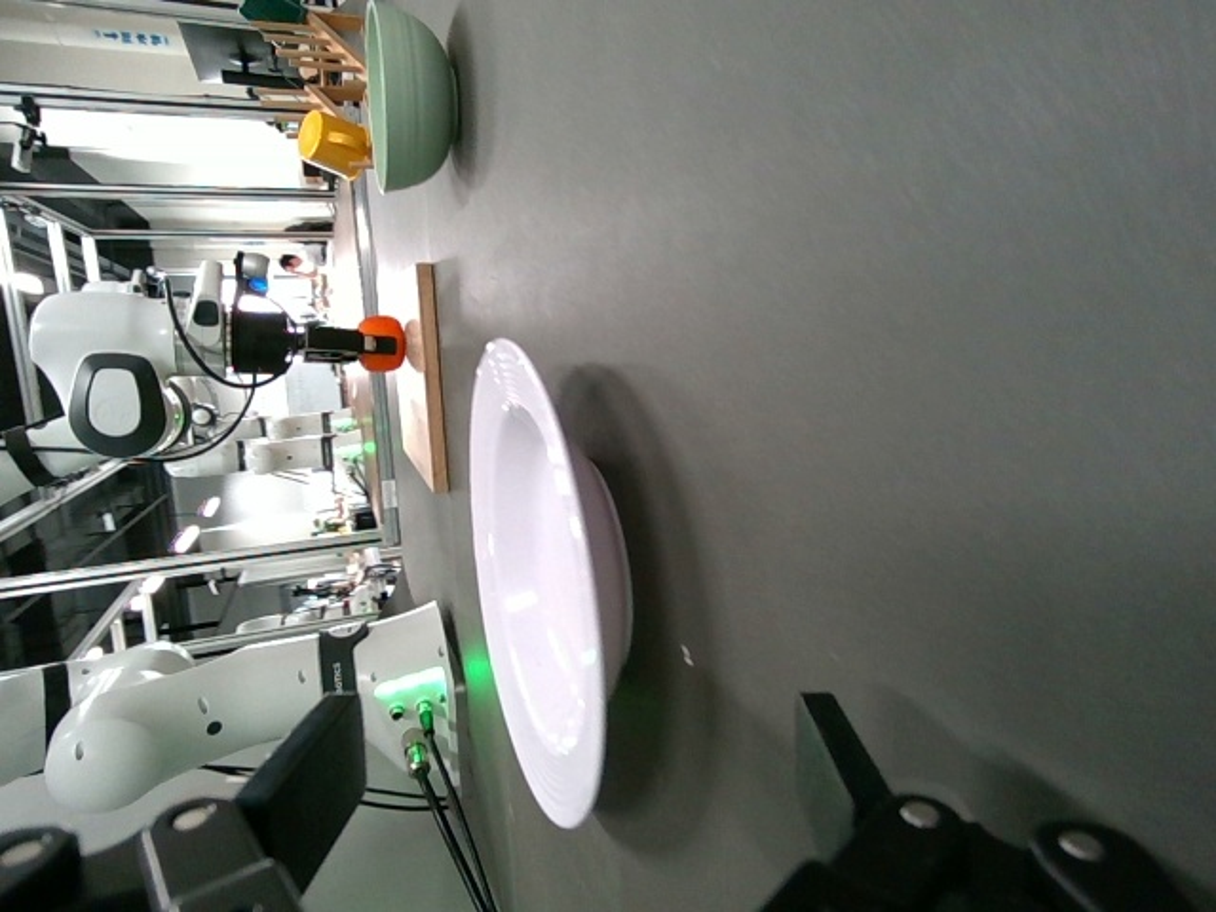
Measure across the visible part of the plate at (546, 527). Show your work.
Real span: about 17.8 cm
Opposite edges: (532, 365), (578, 823)
Span in pixels = sqrt((578 - 532)^2 + (823 - 365)^2) = 460 px
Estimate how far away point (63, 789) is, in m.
0.651
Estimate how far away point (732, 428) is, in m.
0.214
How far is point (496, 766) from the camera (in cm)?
63.6
